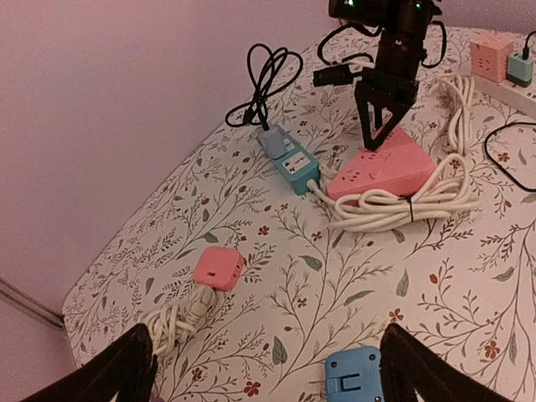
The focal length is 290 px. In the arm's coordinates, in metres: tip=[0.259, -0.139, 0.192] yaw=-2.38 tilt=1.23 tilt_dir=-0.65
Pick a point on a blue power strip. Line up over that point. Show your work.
Blue power strip: at (353, 370)
Where the gripper would land: (347, 383)
Gap right in the image ≈ 0.006 m
Gap up in the image ≈ 0.012 m
Image right, in the arm's axes = (cos(yaw), sin(yaw)) = (cos(-2.38), sin(-2.38)) = (-0.724, -0.690)
Image up, in the arm's axes = (-sin(yaw), cos(yaw)) = (0.690, -0.724)
Move = gap right × image right + gap up × image up = 0.006 × (-0.724, -0.690) + 0.012 × (0.690, -0.724) = (0.004, -0.013) m
New position = tip + move = (0.259, -0.139) + (0.004, -0.013) = (0.263, -0.152) m
Length of the move = √(0.004² + (-0.013)²) = 0.014 m
Lined up before the move (within 0.02 m)? 0.014 < 0.02, so yes
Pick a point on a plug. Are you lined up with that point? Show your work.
Plug: at (219, 268)
Where the gripper would land: (347, 383)
Gap right in the image ≈ -0.146 m
Gap up in the image ≈ 0.158 m
Image right, in the arm's axes = (cos(yaw), sin(yaw)) = (cos(-2.38), sin(-2.38)) = (-0.724, -0.690)
Image up, in the arm's axes = (-sin(yaw), cos(yaw)) = (0.690, -0.724)
Move = gap right × image right + gap up × image up = -0.146 × (-0.724, -0.690) + 0.158 × (0.690, -0.724) = (0.215, -0.014) m
New position = tip + move = (0.259, -0.139) + (0.215, -0.014) = (0.474, -0.153) m
Length of the move = √(0.215² + (-0.014)²) = 0.215 m
Lined up (within 0.02 m)? 0.215 ≥ 0.02, so no
